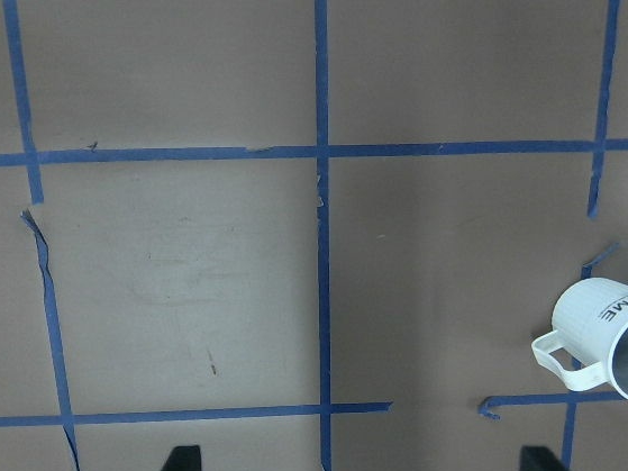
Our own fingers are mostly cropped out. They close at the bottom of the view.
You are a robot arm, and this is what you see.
How far past the fingertips, in the pointing direction, is the cup near (613, 326), in inches? Digits only.
9.3
How far is the cup near (613, 326) displaced sideways from the gripper fingers, in inches? Digits only. Positive means right.
+8.3
